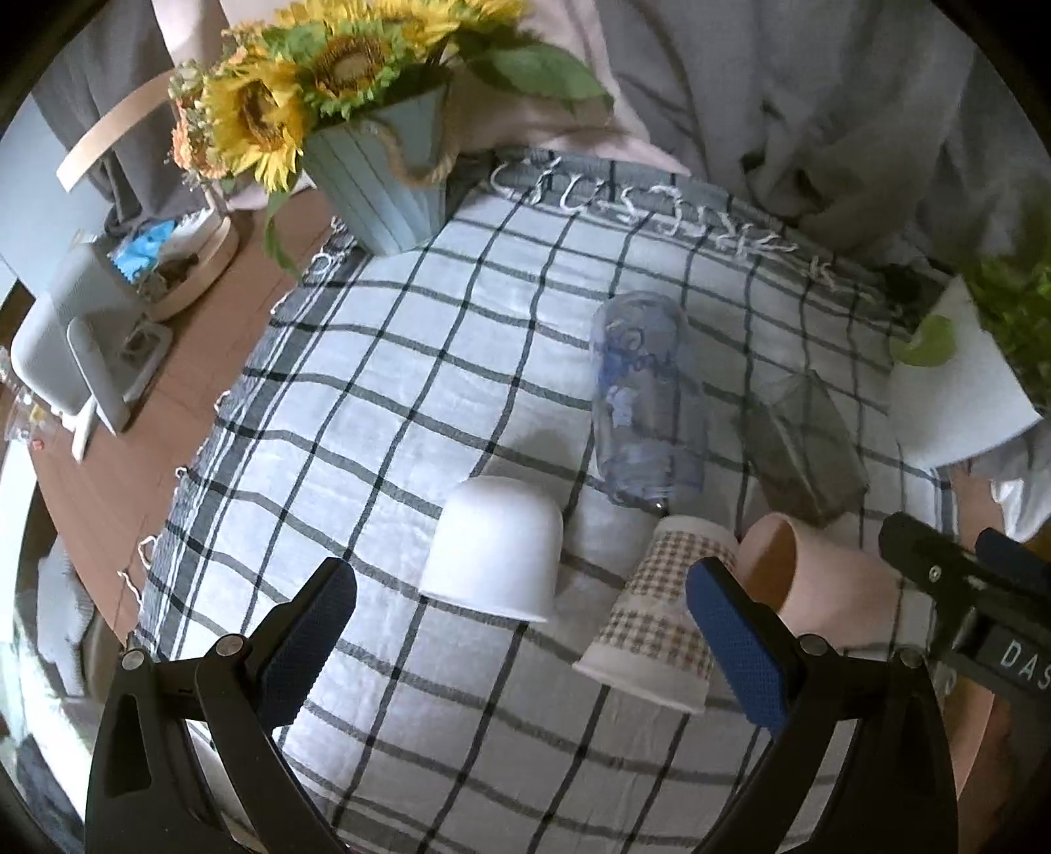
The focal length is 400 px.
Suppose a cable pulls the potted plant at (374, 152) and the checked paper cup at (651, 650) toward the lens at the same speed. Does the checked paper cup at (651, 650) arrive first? yes
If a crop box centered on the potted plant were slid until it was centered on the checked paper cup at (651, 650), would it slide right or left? right
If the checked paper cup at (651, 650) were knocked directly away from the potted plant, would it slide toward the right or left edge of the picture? right
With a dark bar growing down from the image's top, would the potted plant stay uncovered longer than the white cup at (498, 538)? no
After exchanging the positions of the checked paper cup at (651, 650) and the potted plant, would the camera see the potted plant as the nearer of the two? yes
